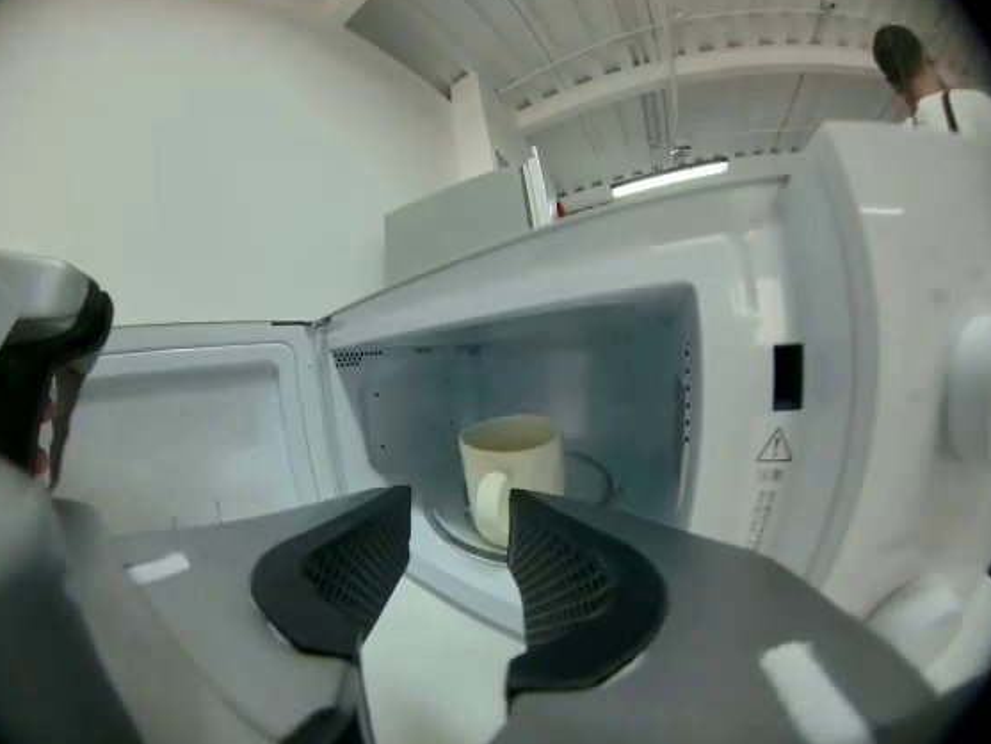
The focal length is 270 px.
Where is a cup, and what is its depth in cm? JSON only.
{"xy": [490, 458], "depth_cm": 17.6}
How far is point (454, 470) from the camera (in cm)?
34.4
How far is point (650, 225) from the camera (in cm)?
7.8
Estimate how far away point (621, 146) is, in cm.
192.3
